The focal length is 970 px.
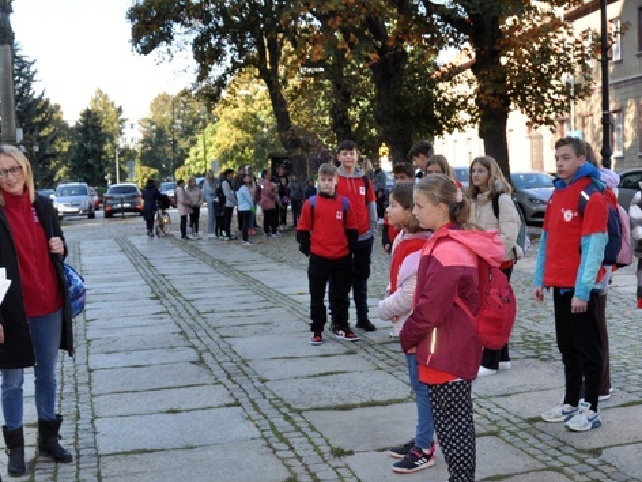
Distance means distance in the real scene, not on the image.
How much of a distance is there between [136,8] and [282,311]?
18611mm

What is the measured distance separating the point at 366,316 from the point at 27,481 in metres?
5.05

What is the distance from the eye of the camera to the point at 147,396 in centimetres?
735

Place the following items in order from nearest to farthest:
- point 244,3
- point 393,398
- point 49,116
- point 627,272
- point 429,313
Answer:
point 429,313 → point 393,398 → point 627,272 → point 244,3 → point 49,116

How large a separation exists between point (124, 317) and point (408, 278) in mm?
7278

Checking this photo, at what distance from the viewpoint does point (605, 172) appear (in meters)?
6.57

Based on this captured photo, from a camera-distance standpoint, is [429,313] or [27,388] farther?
[27,388]

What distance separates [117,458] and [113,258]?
593 inches

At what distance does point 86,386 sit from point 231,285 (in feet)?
22.5

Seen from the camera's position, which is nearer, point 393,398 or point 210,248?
point 393,398

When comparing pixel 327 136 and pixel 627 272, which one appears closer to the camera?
pixel 627 272

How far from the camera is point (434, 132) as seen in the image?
24.2m

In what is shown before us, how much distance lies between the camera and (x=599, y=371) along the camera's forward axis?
590 centimetres

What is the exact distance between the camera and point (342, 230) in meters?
9.35

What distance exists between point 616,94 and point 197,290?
2763 centimetres

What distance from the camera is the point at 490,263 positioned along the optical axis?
449 cm

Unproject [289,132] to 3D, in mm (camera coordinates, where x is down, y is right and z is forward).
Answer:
(-3248, -956, 29369)

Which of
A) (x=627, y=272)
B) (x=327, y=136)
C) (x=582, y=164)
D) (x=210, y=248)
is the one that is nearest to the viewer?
(x=582, y=164)

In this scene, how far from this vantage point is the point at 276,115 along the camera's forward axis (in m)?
30.7

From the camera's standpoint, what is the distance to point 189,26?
95.8ft

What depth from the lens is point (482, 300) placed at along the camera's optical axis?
15.1ft

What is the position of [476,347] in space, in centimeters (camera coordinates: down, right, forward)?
(49, 72, 447)

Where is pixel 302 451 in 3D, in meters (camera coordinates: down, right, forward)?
(1.25, -0.11, 5.75)
